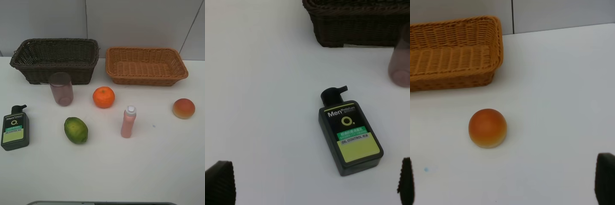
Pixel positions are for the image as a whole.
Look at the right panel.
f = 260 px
please estimate depth for the peach-like fruit near (487, 128)
=> About 41.6 cm.
I'd like to know the width of the peach-like fruit near (487, 128).
=> About 6.3 cm.
